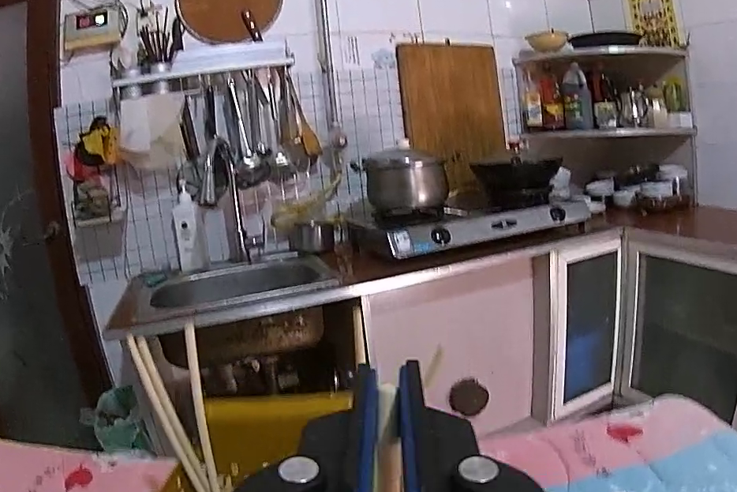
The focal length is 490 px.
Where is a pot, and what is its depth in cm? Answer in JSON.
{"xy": [402, 177], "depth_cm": 135.4}
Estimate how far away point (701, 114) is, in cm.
161.6
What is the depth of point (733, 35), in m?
1.370
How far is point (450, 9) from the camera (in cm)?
176.2
